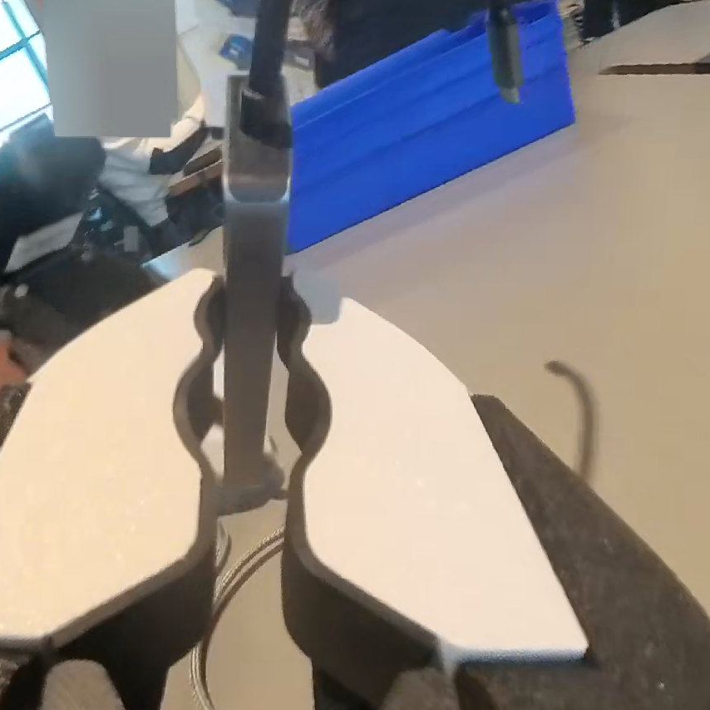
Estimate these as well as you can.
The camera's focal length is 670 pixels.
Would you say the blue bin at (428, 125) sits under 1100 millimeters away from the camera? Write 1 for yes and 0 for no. 1
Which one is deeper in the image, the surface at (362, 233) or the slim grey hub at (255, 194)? the surface at (362, 233)
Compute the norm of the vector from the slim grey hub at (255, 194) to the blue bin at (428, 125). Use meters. around 0.507 meters
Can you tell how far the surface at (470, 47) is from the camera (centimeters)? around 54.4 centimeters
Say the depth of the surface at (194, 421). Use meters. around 0.098 meters
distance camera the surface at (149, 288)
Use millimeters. around 329 millimeters
